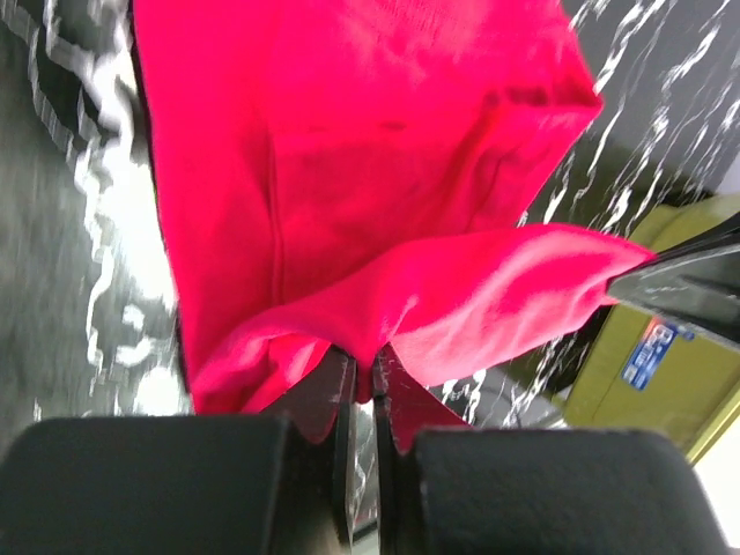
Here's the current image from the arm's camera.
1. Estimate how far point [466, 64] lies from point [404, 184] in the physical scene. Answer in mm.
About 71 mm.
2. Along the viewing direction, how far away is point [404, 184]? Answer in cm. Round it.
About 24 cm.
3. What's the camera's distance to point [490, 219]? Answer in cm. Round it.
About 29 cm.
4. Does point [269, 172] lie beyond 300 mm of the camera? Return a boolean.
False
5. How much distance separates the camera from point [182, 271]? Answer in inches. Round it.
About 8 in.
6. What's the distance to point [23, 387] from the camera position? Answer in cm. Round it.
About 19 cm.
